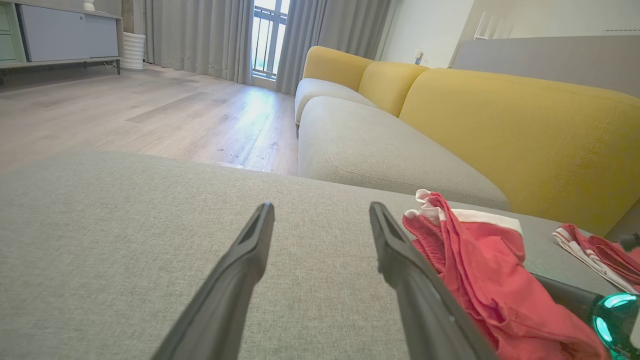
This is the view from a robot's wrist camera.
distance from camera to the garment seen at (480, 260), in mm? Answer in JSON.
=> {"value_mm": 202}
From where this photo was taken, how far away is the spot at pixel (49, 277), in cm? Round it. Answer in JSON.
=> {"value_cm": 16}
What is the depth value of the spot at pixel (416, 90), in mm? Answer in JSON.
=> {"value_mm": 1444}
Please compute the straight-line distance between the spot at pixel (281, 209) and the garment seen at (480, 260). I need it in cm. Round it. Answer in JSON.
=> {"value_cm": 20}
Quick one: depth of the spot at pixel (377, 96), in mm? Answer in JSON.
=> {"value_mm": 1975}
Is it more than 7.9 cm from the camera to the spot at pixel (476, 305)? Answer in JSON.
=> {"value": true}
